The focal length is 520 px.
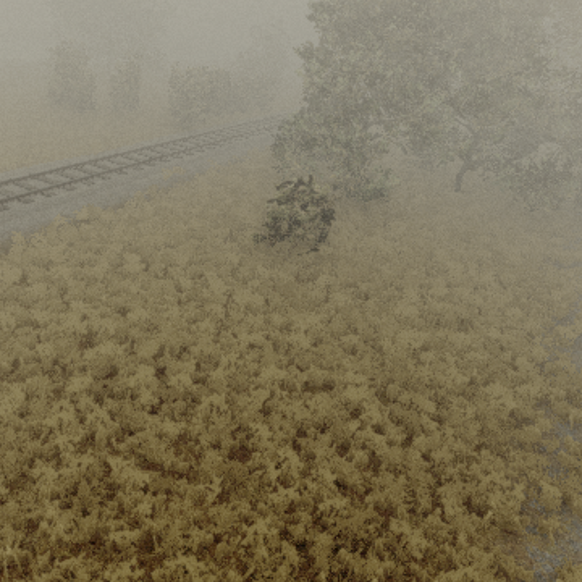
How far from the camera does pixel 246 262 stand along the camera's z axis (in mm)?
18300

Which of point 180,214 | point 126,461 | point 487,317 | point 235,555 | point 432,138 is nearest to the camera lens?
point 235,555

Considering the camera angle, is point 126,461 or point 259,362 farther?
point 259,362

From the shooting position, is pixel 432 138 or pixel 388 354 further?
pixel 432 138

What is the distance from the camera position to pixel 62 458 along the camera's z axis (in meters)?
10.0

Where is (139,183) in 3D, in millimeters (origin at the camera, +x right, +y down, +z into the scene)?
(-6874, -4937, 22617)

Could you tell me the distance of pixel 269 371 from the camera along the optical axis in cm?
1296

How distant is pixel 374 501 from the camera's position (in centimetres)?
1079

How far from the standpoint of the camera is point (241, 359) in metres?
14.0

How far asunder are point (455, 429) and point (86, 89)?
3066 cm

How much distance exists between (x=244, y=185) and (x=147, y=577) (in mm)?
18505

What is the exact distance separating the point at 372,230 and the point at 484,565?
1434cm

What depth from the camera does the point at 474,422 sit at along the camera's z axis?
1253 cm

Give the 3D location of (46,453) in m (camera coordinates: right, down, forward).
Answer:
(-4.73, 3.05, 10.23)

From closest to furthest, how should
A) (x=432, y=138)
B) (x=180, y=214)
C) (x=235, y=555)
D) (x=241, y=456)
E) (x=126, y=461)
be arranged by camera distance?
(x=235, y=555) → (x=126, y=461) → (x=241, y=456) → (x=180, y=214) → (x=432, y=138)

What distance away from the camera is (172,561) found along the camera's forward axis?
8.57 m

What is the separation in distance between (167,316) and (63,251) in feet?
17.0

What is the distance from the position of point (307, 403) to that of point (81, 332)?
5910 millimetres

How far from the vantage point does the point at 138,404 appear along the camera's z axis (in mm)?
11337

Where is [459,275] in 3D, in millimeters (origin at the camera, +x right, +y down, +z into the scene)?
(6118, -696, 19381)

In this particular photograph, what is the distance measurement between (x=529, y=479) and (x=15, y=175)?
21205 mm

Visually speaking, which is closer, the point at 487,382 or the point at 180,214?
the point at 487,382

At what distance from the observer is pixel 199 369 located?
43.9ft
